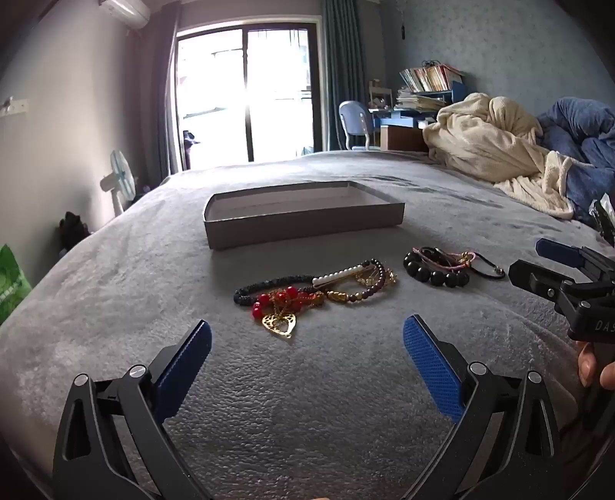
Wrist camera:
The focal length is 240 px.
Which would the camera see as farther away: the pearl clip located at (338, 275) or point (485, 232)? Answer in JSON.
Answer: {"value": "point (485, 232)"}
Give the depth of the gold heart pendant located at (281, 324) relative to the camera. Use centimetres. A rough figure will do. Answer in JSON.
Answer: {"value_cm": 16}
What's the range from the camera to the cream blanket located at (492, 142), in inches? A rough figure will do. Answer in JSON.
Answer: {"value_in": 28}
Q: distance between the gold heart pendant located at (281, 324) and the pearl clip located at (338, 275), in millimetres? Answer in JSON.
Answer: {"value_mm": 77}
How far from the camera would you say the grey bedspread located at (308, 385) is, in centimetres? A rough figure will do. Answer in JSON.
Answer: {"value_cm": 11}
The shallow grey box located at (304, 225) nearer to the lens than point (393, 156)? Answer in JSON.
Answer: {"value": true}
